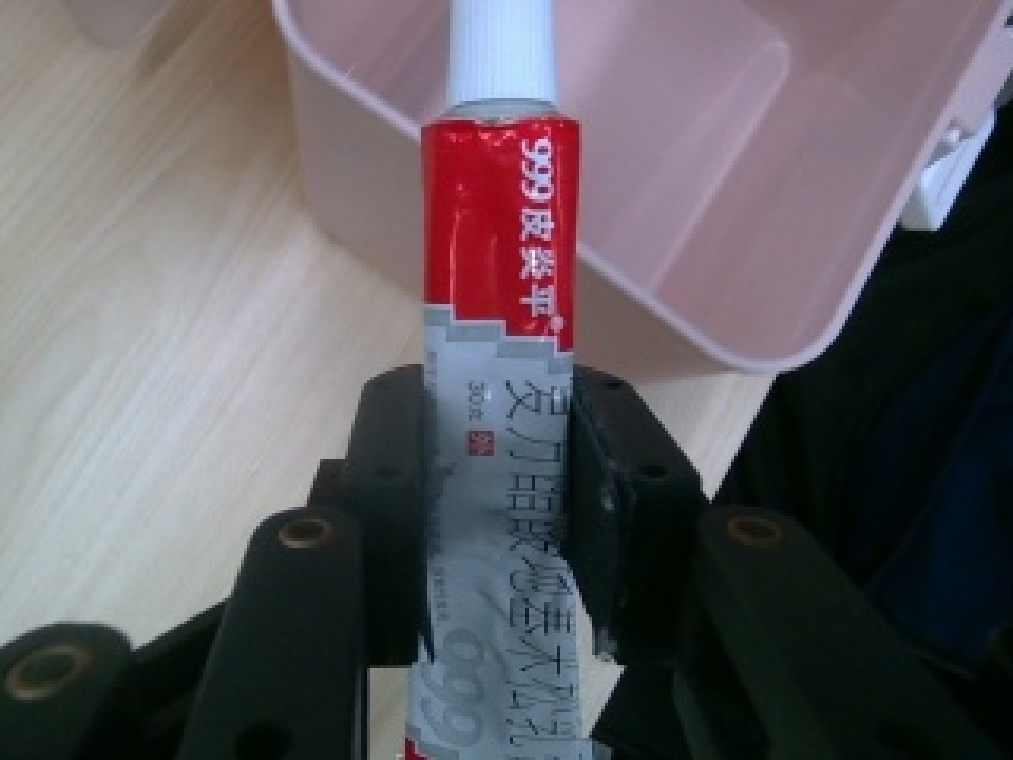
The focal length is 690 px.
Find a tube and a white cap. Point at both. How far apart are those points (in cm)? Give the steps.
Tube: at (495, 685), depth ≈ 9.6 cm
White cap: at (504, 71), depth ≈ 9.3 cm
Gap in the image plane ≈ 8.5 cm
Depth gap = 9.6 − 9.3 = 0.3 cm
Distance = √(gap in the image plane² + depth gap²) = √(8.5² + 0.3²) = 8.5 cm
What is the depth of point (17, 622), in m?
0.24
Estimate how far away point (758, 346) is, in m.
0.19
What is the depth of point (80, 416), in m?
0.25
